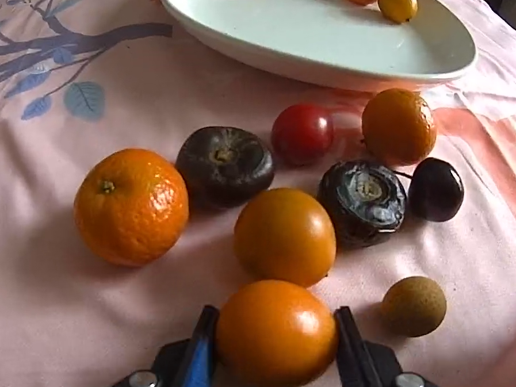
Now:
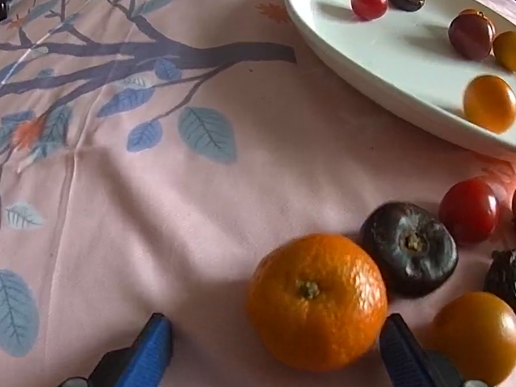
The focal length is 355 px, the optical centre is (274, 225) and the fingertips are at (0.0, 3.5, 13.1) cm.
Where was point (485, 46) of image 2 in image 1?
[369, 3]
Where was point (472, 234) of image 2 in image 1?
[302, 152]
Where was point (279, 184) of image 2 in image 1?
[133, 131]
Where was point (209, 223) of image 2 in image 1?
[73, 166]
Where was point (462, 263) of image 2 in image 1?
[296, 178]
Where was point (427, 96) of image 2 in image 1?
[284, 46]
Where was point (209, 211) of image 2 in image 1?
[74, 157]
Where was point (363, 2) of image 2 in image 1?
out of view
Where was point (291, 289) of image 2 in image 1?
[94, 188]
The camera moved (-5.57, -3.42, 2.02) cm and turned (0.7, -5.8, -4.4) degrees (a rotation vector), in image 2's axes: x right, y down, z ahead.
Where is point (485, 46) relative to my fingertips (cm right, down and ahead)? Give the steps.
In image 1: (369, 3)
Lens distortion: too large to triangulate
Depth by eye ≈ 21.8 cm
Right of the camera ≈ 16.7 cm
Down from the camera ≈ -14.1 cm
From the fingertips = (right, down, depth) − fingertips = (16.7, -14.1, 21.8) − (0.0, 3.5, 13.1) = (16.7, -17.6, 8.7) cm
Between the fingers? no
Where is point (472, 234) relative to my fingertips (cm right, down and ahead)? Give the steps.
In image 1: (302, 152)
Lens distortion: too large to triangulate
Depth by eye ≈ 13.6 cm
Right of the camera ≈ 8.5 cm
Down from the camera ≈ 0.4 cm
From the fingertips = (right, down, depth) − fingertips = (8.5, 0.4, 13.6) − (0.0, 3.5, 13.1) = (8.5, -3.1, 0.5) cm
Between the fingers? no
